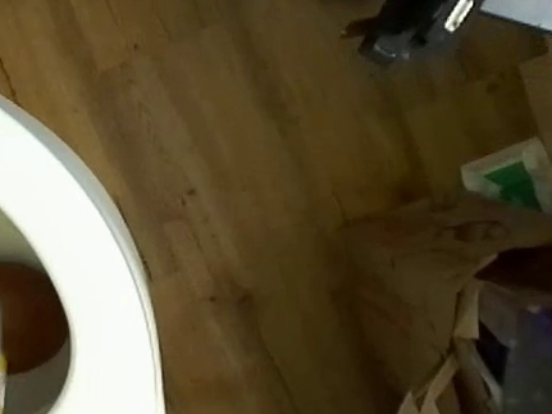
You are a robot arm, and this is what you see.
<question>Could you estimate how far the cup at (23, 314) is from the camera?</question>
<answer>Approximately 987 millimeters</answer>
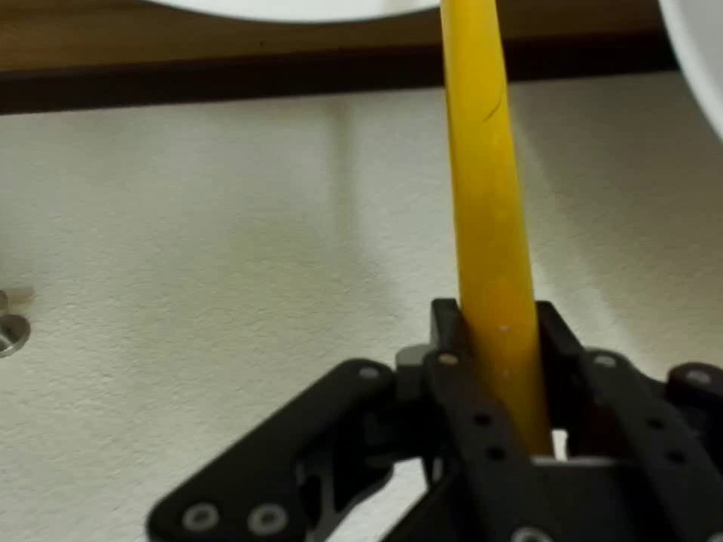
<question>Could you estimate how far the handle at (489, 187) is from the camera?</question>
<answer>Approximately 163 millimeters</answer>
